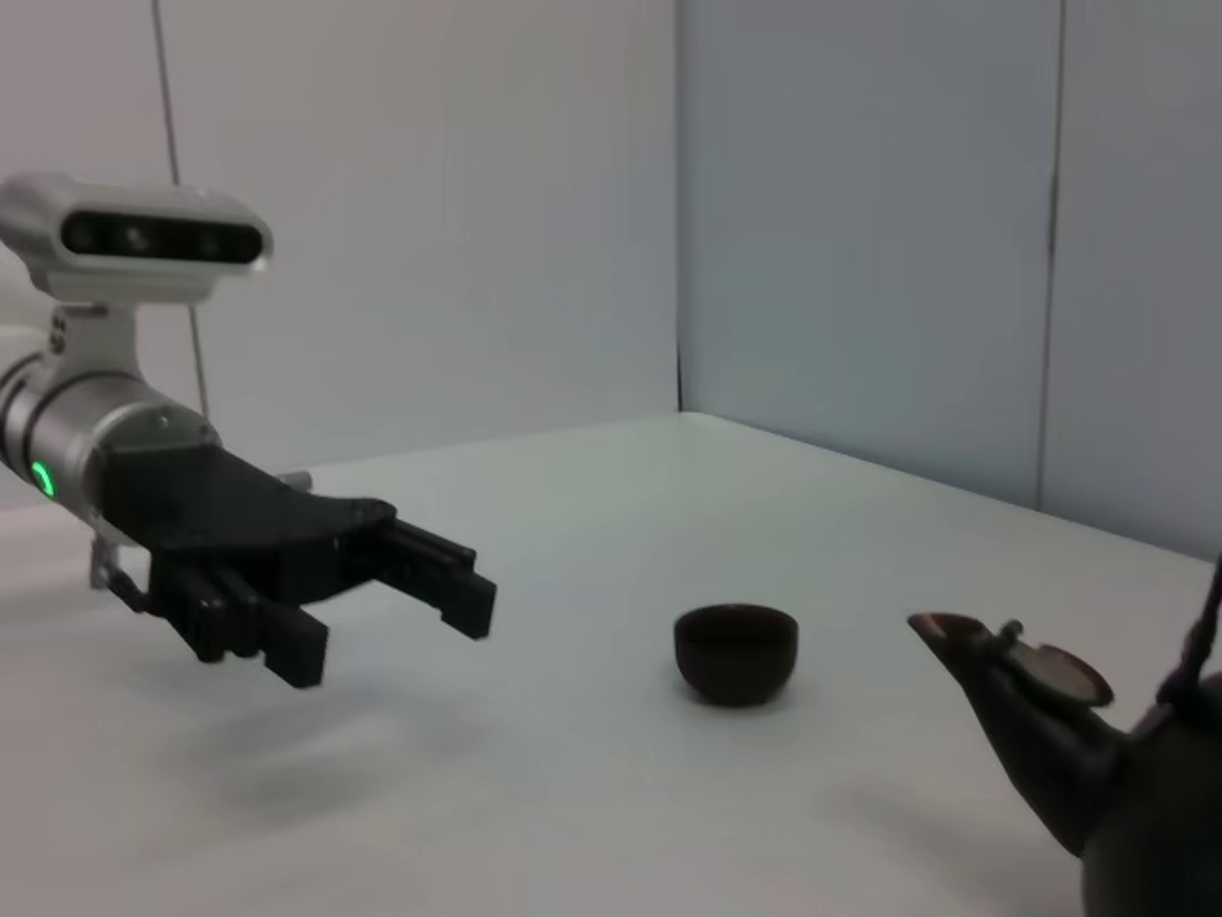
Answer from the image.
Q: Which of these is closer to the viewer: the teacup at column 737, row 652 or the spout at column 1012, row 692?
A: spout
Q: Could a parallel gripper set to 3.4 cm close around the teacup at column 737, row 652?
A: No.
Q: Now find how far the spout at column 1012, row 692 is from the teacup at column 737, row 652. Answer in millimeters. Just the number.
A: 159
